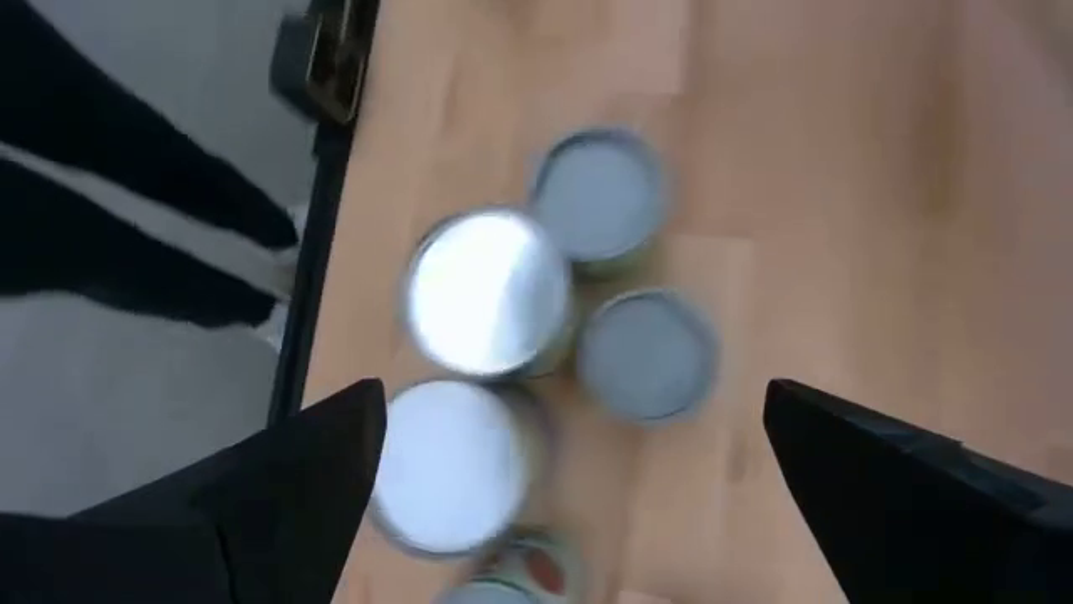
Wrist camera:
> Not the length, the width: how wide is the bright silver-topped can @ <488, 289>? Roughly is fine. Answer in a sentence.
The width across the bright silver-topped can @ <488, 289> works out to 7 centimeters.
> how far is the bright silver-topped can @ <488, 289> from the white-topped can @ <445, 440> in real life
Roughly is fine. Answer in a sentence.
The actual distance between the white-topped can @ <445, 440> and the bright silver-topped can @ <488, 289> is close to 6 centimeters.
